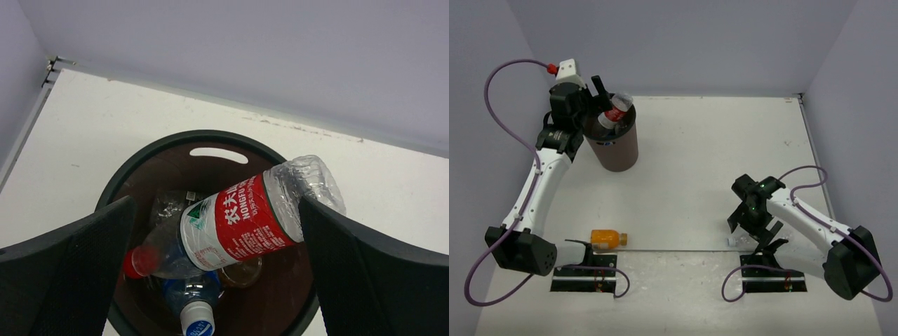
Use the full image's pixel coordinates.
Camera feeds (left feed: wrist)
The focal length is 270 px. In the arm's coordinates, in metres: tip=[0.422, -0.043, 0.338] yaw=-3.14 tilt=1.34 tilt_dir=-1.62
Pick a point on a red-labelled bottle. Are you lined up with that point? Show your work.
Red-labelled bottle: pixel (245, 223)
Spot straight below the gripper: (195, 247)
Gap right in the picture ≈ 0.031 m
Gap up in the picture ≈ 0.011 m
Picture right, in the arm's axes = (cos(yaw), sin(yaw)) = (cos(-3.14), sin(-3.14)) = (-1.000, -0.002)
Picture up, in the arm's axes = (-sin(yaw), cos(yaw)) = (0.002, -1.000)
Move = gap right × picture right + gap up × picture up = 0.031 × (-1.000, -0.002) + 0.011 × (0.002, -1.000) = (-0.031, -0.011) m
Target = tip + move = (0.422, -0.043) + (-0.031, -0.011) = (0.391, -0.054) m
Length of the move = √((-0.031)² + (-0.011)²) = 0.033 m
Lined up (within 0.02 m)? 0.033 ≥ 0.02, so no
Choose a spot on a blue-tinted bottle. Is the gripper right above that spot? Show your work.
Blue-tinted bottle: pixel (190, 311)
Spot straight below the gripper: (195, 247)
Gap right in the picture ≈ 0.005 m
Gap up in the picture ≈ -0.046 m
Picture right, in the arm's axes = (cos(yaw), sin(yaw)) = (cos(-3.14), sin(-3.14)) = (-1.000, -0.002)
Picture up, in the arm's axes = (-sin(yaw), cos(yaw)) = (0.002, -1.000)
Move = gap right × picture right + gap up × picture up = 0.005 × (-1.000, -0.002) + (-0.046) × (0.002, -1.000) = (-0.005, 0.046) m
Target = tip + move = (0.422, -0.043) + (-0.005, 0.046) = (0.417, 0.003) m
Length of the move = √((-0.005)² + 0.046²) = 0.046 m
Lined up (within 0.02 m)? 0.046 ≥ 0.02, so no
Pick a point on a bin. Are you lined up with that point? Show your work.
Bin: pixel (210, 133)
Spot straight below the gripper: (195, 247)
Gap right in the picture ≈ 0.007 m
Gap up in the picture ≈ 0.103 m
Picture right, in the arm's axes = (cos(yaw), sin(yaw)) = (cos(-3.14), sin(-3.14)) = (-1.000, -0.002)
Picture up, in the arm's axes = (-sin(yaw), cos(yaw)) = (0.002, -1.000)
Move = gap right × picture right + gap up × picture up = 0.007 × (-1.000, -0.002) + 0.103 × (0.002, -1.000) = (-0.007, -0.103) m
Target = tip + move = (0.422, -0.043) + (-0.007, -0.103) = (0.415, -0.146) m
Length of the move = √((-0.007)² + (-0.103)²) = 0.103 m
Lined up (within 0.02 m)? 0.103 ≥ 0.02, so no
